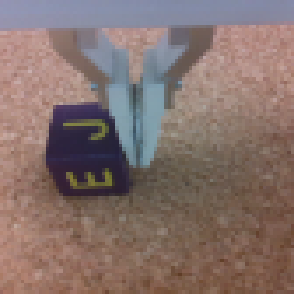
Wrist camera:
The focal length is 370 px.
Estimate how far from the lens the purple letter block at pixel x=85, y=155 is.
Somewhere near 24.2 cm.
